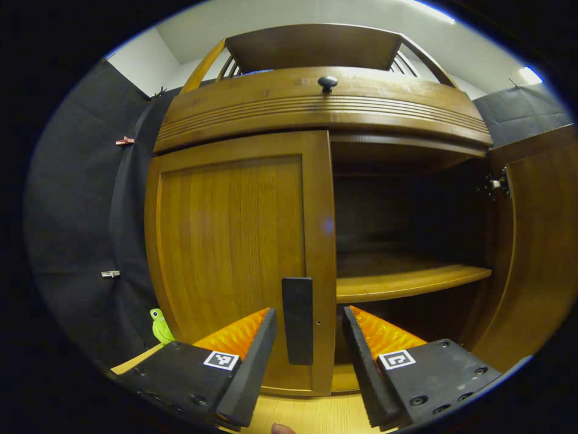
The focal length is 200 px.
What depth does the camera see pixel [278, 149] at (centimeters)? about 21.6cm
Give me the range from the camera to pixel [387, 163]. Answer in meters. about 0.332m
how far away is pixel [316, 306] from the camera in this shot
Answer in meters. about 0.205m
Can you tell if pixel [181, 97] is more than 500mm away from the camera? no
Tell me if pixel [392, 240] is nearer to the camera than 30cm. no
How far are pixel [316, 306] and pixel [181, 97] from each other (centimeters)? about 45.0cm
